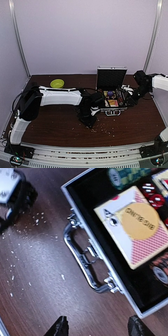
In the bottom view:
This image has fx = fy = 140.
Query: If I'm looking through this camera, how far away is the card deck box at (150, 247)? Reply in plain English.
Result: Along the camera's viewing axis, the card deck box at (150, 247) is 15.6 centimetres out.
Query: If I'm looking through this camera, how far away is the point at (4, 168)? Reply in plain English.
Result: Along the camera's viewing axis, the point at (4, 168) is 13.9 centimetres out.
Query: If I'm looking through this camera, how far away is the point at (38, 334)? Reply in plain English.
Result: Along the camera's viewing axis, the point at (38, 334) is 21.8 centimetres out.
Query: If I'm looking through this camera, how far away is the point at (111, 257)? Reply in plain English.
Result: Along the camera's viewing axis, the point at (111, 257) is 15.9 centimetres out.
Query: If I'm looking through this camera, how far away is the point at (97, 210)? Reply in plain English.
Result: Along the camera's viewing axis, the point at (97, 210) is 17.8 centimetres out.
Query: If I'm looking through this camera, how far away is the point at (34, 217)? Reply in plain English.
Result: Along the camera's viewing axis, the point at (34, 217) is 23.3 centimetres out.
